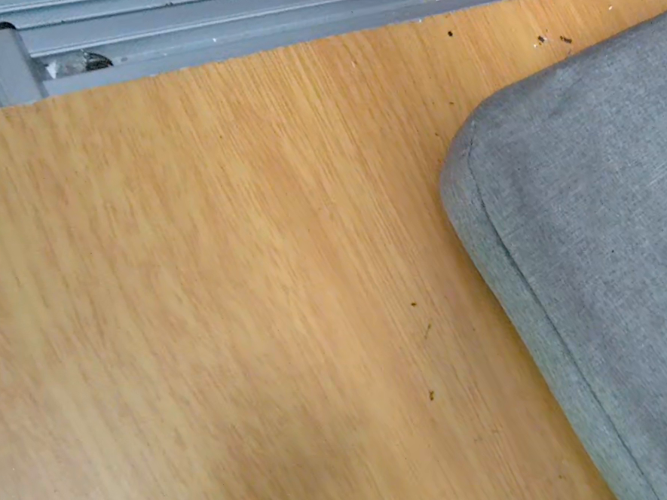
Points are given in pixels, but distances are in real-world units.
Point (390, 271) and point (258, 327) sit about 5.1 centimetres from each other.
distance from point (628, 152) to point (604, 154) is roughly 1.2 centimetres
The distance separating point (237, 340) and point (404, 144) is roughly 9.7 centimetres.
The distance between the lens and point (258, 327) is 19.5 centimetres.
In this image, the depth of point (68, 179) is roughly 20.1 centimetres.
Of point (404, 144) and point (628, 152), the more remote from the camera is point (404, 144).
